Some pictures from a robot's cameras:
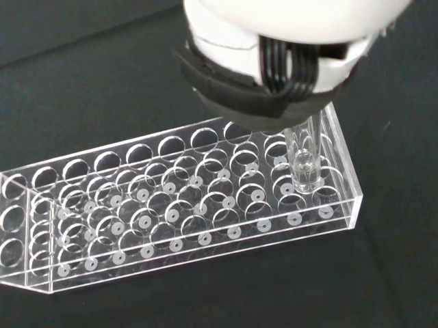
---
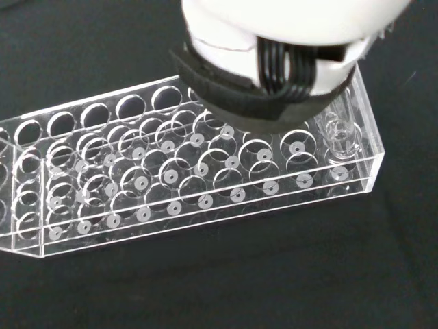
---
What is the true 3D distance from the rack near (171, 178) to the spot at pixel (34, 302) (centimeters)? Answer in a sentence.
The straight-line distance between the rack near (171, 178) and the spot at pixel (34, 302) is 13.6 cm.
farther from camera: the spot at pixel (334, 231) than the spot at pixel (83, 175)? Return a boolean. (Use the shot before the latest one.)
False
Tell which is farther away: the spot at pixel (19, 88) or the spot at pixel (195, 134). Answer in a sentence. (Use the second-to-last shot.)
Comparing how far the spot at pixel (19, 88) and the spot at pixel (195, 134) are from the camera, the farther is the spot at pixel (19, 88).
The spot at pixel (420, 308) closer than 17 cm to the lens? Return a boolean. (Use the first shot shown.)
False
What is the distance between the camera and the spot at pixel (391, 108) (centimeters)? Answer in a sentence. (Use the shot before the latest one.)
The spot at pixel (391, 108) lies at roughly 34.0 cm from the camera.
